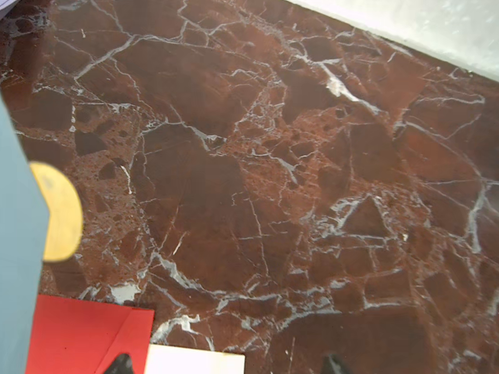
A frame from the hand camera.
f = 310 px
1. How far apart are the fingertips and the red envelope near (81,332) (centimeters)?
I estimate 17.0 cm.
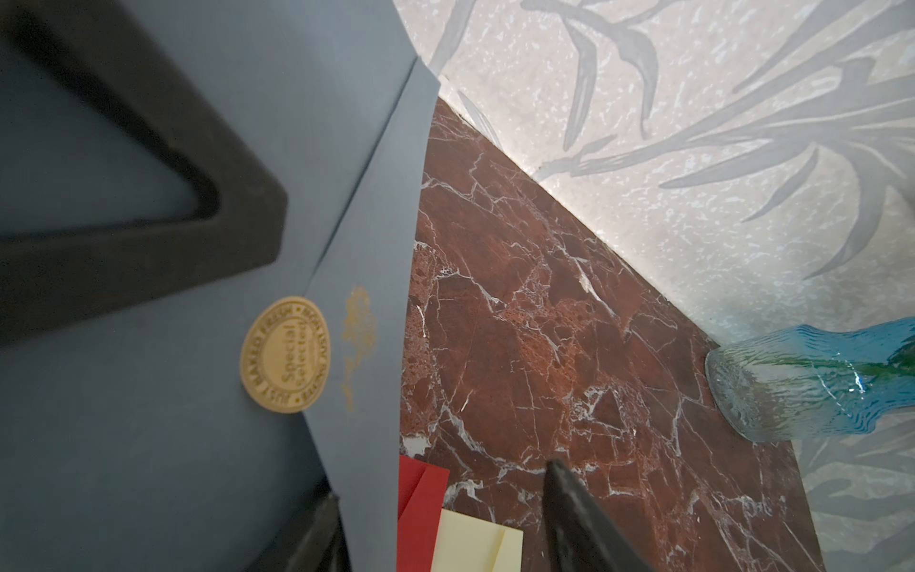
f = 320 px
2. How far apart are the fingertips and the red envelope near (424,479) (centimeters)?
I estimate 14.5 cm.
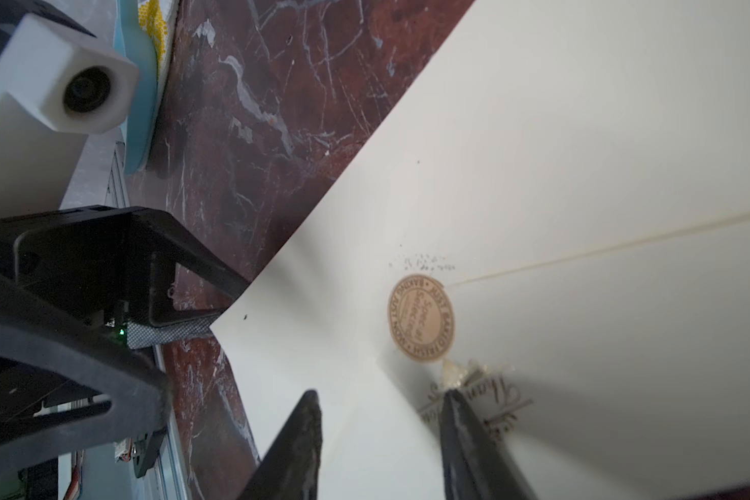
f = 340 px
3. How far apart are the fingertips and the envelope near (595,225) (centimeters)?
I estimate 7.0 cm.
